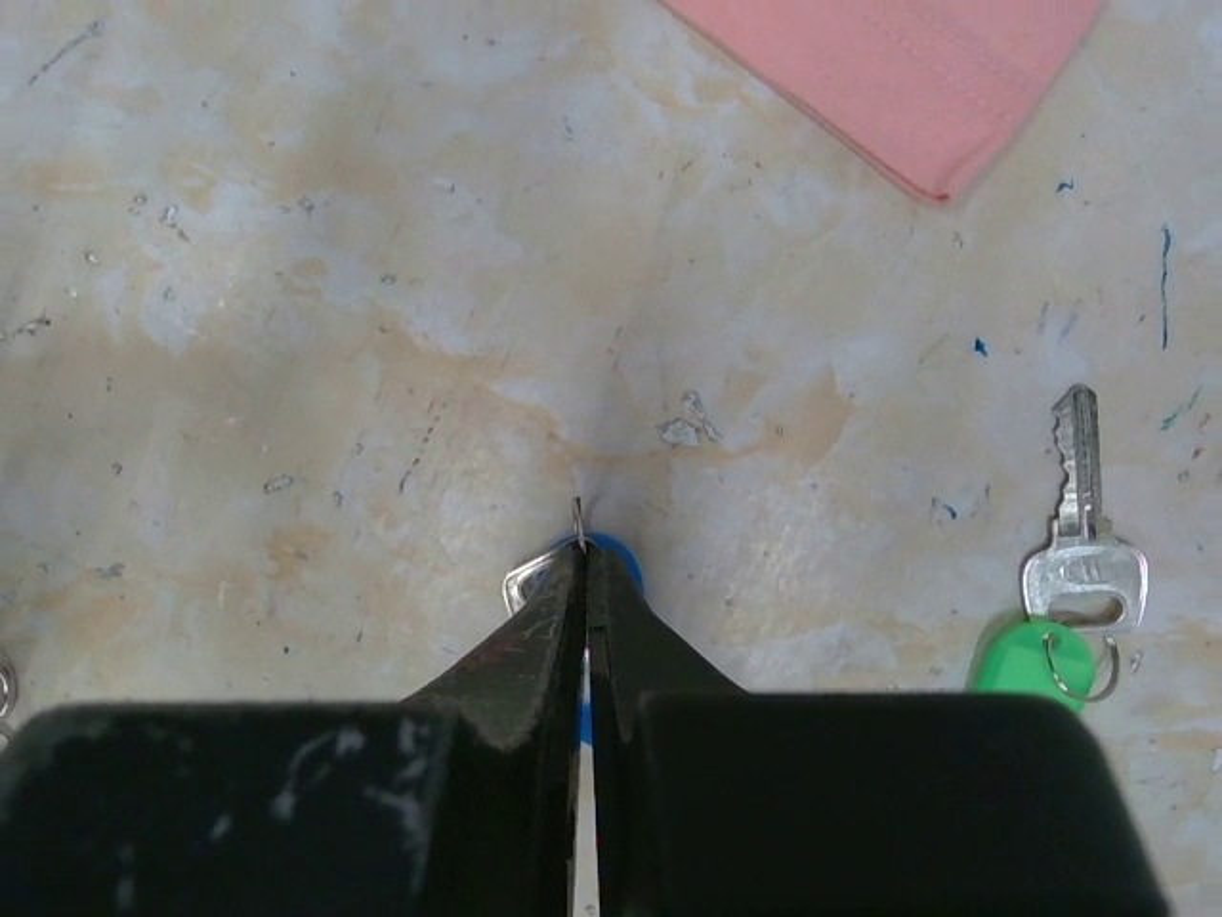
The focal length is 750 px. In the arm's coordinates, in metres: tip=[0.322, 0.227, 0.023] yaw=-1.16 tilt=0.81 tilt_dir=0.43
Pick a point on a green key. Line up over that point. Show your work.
Green key: pixel (1016, 660)
Spot straight below the gripper: (593, 556)
Offset right in the picture ≈ 0.089 m
Offset up in the picture ≈ -0.020 m
Picture right, in the arm's axes = (cos(yaw), sin(yaw)) = (cos(-1.16), sin(-1.16)) = (0.399, -0.917)
Picture up, in the arm's axes = (-sin(yaw), cos(yaw)) = (0.917, 0.399)
Move = offset right · picture right + offset up · picture up = 0.089 · (0.399, -0.917) + (-0.020) · (0.917, 0.399) = (0.017, -0.090) m
Target = tip + move = (0.322, 0.227) + (0.017, -0.090) = (0.339, 0.137) m
Length of the move = √(0.017² + (-0.090)²) = 0.092 m
Lined up to begin with (within 0.02 m)? 0.092 ≥ 0.02, so no
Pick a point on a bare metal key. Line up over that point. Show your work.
Bare metal key: pixel (1089, 568)
Spot straight below the gripper: (593, 556)
Offset right in the picture ≈ 0.104 m
Offset up in the picture ≈ -0.002 m
Picture right, in the arm's axes = (cos(yaw), sin(yaw)) = (cos(-1.16), sin(-1.16)) = (0.399, -0.917)
Picture up, in the arm's axes = (-sin(yaw), cos(yaw)) = (0.917, 0.399)
Move = offset right · picture right + offset up · picture up = 0.104 · (0.399, -0.917) + (-0.002) · (0.917, 0.399) = (0.040, -0.096) m
Target = tip + move = (0.322, 0.227) + (0.040, -0.096) = (0.362, 0.131) m
Length of the move = √(0.040² + (-0.096)²) = 0.104 m
Lined up to begin with (within 0.02 m)? 0.104 ≥ 0.02, so no
